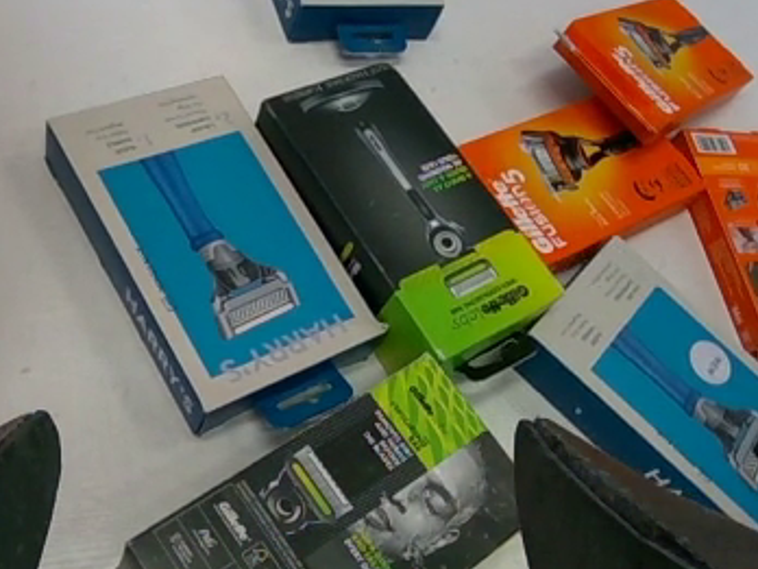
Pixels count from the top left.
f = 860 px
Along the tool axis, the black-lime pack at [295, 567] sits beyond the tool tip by 7.5 centimeters.
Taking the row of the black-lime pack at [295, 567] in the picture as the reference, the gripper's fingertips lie above it.
